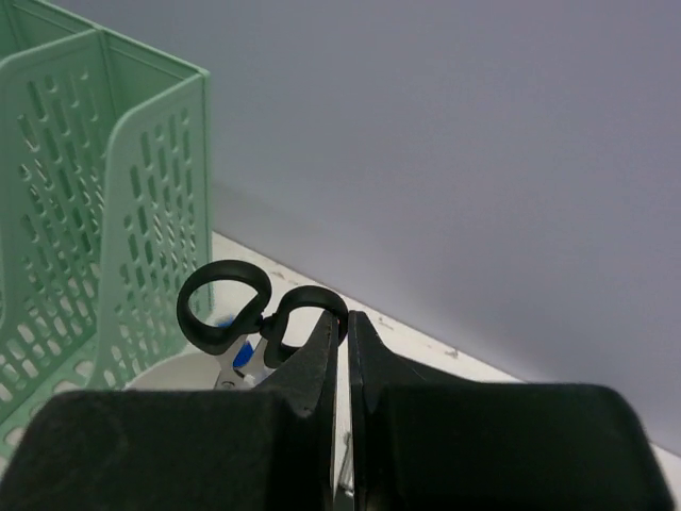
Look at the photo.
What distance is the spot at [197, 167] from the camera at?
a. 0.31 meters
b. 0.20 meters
a
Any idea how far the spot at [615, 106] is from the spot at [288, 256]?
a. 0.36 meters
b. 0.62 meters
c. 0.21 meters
a
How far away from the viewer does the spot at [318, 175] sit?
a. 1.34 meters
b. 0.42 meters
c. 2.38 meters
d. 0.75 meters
b
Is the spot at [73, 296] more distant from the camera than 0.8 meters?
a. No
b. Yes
a
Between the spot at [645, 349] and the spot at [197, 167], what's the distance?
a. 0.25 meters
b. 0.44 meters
b
